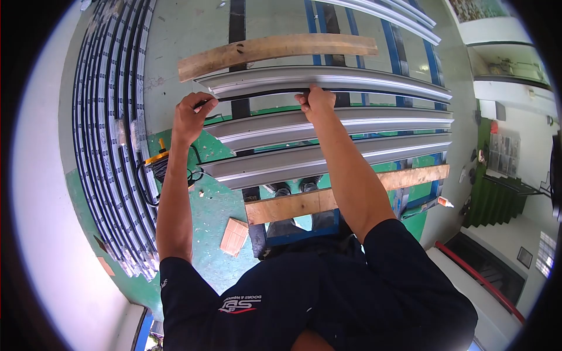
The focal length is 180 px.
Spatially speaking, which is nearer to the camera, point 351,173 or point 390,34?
point 351,173

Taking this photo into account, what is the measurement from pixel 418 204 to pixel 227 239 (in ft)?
4.519

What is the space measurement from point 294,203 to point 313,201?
2.29 inches

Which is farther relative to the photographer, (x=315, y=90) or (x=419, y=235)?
(x=419, y=235)

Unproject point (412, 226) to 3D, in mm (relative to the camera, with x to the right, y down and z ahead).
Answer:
(1639, 682, 1936)

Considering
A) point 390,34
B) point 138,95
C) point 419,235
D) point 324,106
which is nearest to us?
point 324,106

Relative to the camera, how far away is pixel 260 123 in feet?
1.467

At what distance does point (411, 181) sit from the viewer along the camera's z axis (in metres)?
0.611

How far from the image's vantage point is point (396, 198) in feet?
2.207

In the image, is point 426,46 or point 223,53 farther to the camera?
point 426,46

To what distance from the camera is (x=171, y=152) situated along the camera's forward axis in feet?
1.055

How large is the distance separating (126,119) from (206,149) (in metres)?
0.757

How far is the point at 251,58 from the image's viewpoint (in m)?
0.401

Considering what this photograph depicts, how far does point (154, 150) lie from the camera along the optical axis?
111.5 centimetres

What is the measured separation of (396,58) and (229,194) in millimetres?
1350

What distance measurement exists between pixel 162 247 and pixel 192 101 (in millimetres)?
309

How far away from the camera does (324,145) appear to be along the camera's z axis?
1.191 feet

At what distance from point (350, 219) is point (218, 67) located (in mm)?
487

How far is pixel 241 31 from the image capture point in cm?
38.0

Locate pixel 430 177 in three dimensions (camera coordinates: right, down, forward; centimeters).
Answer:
(63.3, 1.0, 63.3)

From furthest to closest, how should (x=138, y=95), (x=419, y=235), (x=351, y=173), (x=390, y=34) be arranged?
(x=419, y=235) → (x=138, y=95) → (x=390, y=34) → (x=351, y=173)

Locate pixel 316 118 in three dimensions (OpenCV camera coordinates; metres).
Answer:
(0.057, -0.123, 0.376)

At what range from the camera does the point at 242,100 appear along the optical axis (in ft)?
1.447
